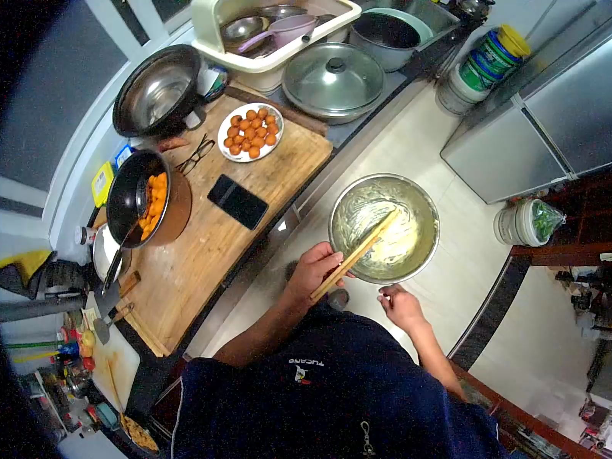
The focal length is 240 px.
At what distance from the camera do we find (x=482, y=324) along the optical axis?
1.21 meters

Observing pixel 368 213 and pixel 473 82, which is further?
pixel 473 82

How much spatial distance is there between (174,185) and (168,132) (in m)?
0.16

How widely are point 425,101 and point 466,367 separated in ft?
6.70

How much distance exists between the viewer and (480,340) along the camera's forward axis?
3.900 ft

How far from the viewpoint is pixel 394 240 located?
416 millimetres

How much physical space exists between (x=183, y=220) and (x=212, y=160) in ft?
0.59

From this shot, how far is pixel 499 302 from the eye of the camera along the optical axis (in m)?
1.20

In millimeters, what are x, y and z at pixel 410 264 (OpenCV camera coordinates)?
(190, 63, 394)

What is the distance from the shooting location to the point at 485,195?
1292 mm

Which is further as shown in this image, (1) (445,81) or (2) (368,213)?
(1) (445,81)

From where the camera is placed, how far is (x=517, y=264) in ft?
3.96

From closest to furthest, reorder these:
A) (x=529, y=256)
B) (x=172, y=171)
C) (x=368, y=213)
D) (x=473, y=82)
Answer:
(x=368, y=213)
(x=172, y=171)
(x=473, y=82)
(x=529, y=256)

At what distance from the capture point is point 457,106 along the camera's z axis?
1263 mm

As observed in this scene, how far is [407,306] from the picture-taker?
1.385 ft

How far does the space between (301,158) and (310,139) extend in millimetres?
57

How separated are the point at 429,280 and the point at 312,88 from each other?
1.56 meters

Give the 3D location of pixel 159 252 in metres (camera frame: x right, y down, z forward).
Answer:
(-0.433, 0.061, 0.590)

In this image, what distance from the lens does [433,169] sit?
4.797ft

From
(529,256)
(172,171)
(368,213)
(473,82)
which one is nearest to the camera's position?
(368,213)

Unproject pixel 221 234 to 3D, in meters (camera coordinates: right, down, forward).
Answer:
(-0.216, 0.011, 0.570)

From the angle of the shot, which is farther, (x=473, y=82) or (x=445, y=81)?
(x=445, y=81)

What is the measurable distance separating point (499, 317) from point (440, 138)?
141.8 centimetres
